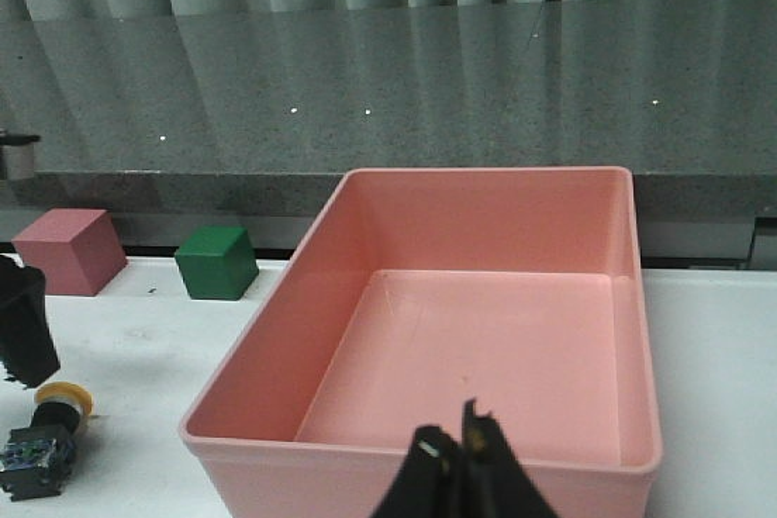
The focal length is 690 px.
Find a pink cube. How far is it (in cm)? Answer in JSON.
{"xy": [73, 245], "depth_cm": 63.0}
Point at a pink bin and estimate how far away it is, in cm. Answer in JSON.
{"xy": [439, 287], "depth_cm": 61.7}
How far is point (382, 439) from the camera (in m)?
0.471
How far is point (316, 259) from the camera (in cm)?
51.7
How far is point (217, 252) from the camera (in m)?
0.609
